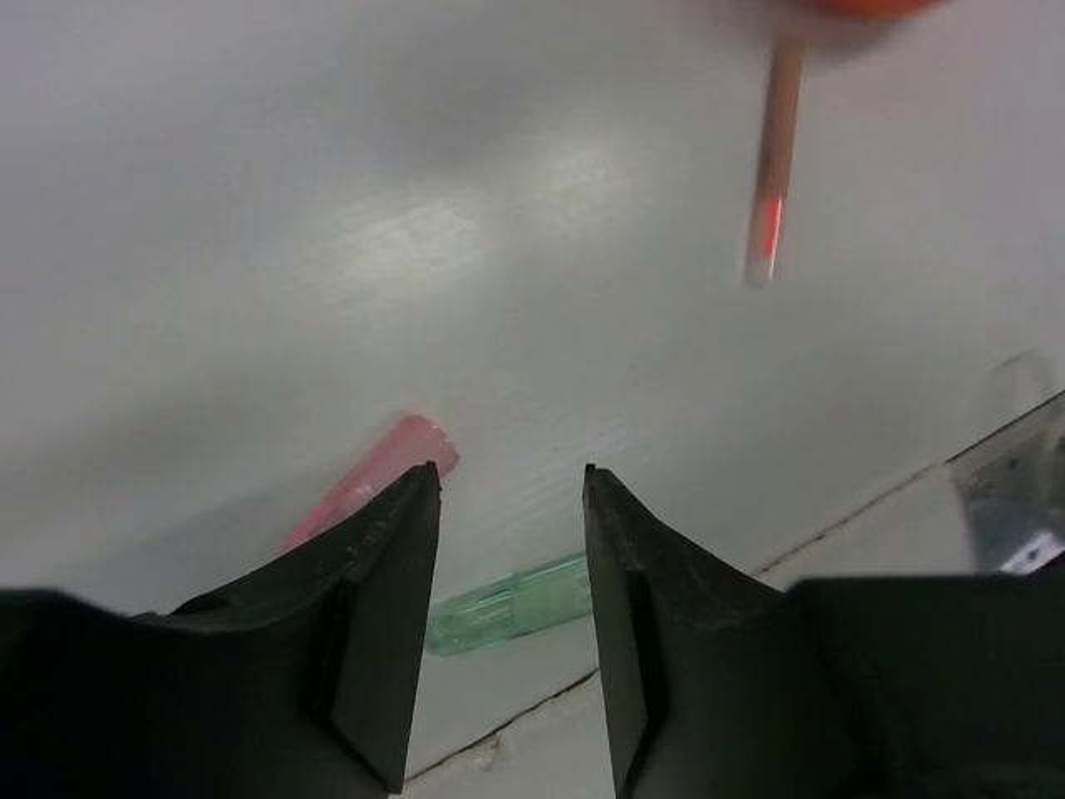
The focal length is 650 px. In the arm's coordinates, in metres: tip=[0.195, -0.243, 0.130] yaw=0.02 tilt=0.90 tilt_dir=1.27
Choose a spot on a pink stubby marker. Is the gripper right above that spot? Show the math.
Pink stubby marker: pixel (416, 441)
Going straight down, the gripper lands at: (412, 441)
Gap right in the image ≈ 0.002 m
Gap up in the image ≈ -0.001 m
Image right, in the arm's axes = (cos(yaw), sin(yaw)) = (cos(0.02), sin(0.02)) = (1.000, 0.020)
Image up, in the arm's axes = (-sin(yaw), cos(yaw)) = (-0.020, 1.000)
Move = gap right × image right + gap up × image up = 0.002 × (1.000, 0.020) + (-0.001) × (-0.020, 1.000) = (0.002, -0.001) m
Target = tip + move = (0.195, -0.243) + (0.002, -0.001) = (0.197, -0.244) m
Length of the move = √(0.002² + (-0.001)²) = 0.002 m
Lined up (within 0.02 m)? 0.002 < 0.02, so yes
